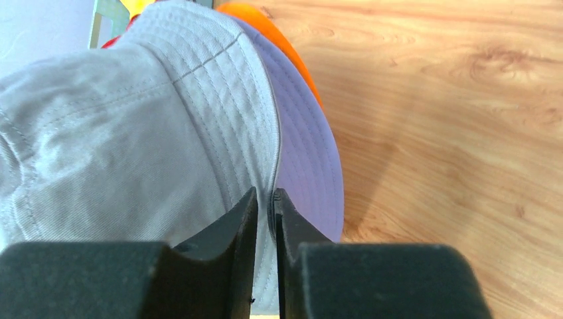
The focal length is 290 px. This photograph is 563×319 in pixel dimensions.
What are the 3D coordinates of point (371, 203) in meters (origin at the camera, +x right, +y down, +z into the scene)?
(0.093, 0.046, 0.285)

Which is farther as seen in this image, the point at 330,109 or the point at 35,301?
the point at 330,109

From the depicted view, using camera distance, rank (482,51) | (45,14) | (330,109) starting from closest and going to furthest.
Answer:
(482,51)
(330,109)
(45,14)

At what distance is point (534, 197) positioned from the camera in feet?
0.702

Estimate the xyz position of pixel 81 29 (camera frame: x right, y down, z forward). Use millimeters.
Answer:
(-452, -293, 646)

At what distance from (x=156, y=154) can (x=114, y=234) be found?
41 millimetres

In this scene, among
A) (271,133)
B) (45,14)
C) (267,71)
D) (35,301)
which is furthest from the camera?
(45,14)

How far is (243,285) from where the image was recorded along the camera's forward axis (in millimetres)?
92

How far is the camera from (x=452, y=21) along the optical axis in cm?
26.4

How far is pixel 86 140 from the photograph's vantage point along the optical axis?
0.130 m

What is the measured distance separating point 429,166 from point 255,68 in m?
0.192

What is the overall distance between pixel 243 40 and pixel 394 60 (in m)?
0.195

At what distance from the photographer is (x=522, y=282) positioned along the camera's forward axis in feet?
0.693

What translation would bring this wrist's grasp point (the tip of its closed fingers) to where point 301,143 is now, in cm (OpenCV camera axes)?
(1.9, -2.8, 2.4)

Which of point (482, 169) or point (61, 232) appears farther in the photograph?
point (482, 169)

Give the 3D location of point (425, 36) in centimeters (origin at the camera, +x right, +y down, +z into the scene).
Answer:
(14.3, -11.8, 27.6)

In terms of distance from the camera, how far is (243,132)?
0.494ft

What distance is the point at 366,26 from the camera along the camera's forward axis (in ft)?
1.031

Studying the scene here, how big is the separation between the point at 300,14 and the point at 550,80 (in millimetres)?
270

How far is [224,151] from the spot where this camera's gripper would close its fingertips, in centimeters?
3.3

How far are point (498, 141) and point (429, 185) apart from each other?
64 millimetres

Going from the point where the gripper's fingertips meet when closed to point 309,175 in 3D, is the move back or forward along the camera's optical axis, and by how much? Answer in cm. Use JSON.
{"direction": "forward", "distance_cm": 2.7}

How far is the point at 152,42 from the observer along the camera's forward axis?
0.171 metres

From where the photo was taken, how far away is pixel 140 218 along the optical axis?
5.13 inches

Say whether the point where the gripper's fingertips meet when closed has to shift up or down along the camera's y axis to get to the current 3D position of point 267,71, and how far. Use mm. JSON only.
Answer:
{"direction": "up", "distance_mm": 70}

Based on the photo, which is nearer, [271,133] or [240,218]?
[240,218]

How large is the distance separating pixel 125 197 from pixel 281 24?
0.336 metres
